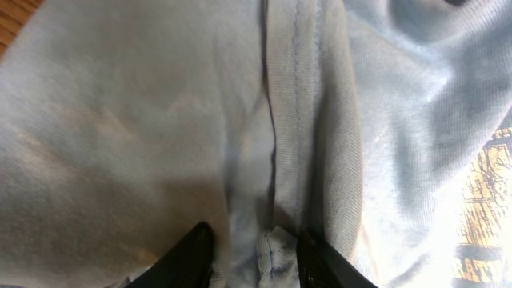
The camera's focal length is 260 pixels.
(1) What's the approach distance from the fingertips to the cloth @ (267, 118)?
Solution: 2.2 centimetres
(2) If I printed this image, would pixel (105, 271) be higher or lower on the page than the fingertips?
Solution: lower
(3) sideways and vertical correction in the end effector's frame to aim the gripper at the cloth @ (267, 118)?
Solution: 0.5 centimetres to the right, 3.8 centimetres up
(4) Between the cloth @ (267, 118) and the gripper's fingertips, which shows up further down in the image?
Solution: the gripper's fingertips
